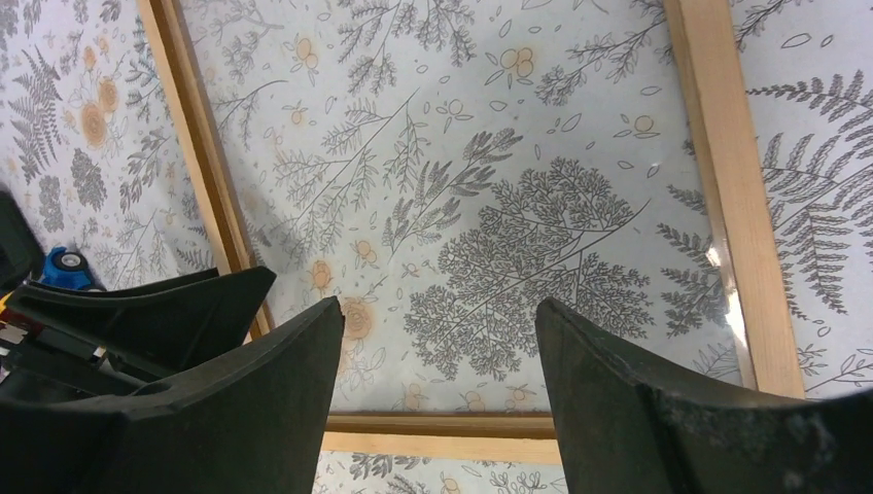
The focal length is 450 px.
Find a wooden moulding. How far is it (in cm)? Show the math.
Location: (165, 25)
Edge pixels: (179, 138), (215, 127)
Size in the image = sqrt((215 - 179)^2 + (138 - 127)^2) = 38 px
Physical size ≈ 2.7 cm
Distance = focal length * physical size / size in the image = 450 * 2.7 / 38 = 32.0 cm
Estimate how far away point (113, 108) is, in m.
0.388
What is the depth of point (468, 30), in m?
0.226
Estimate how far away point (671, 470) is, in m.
0.063
